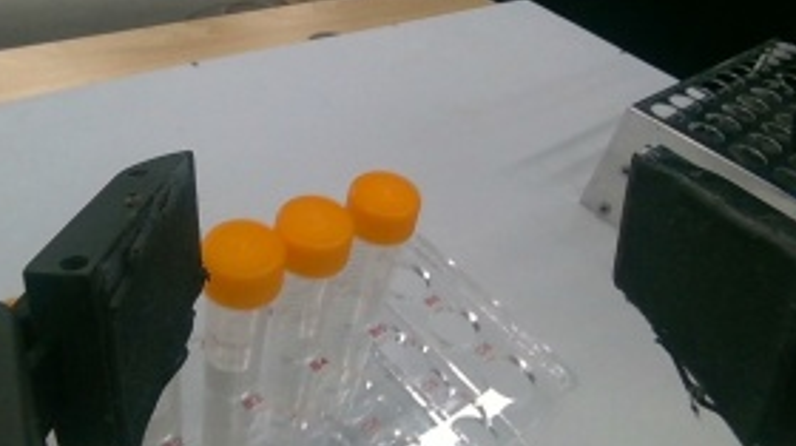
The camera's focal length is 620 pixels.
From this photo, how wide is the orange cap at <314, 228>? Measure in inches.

0.7 inches

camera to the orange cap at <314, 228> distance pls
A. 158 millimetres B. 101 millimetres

A.

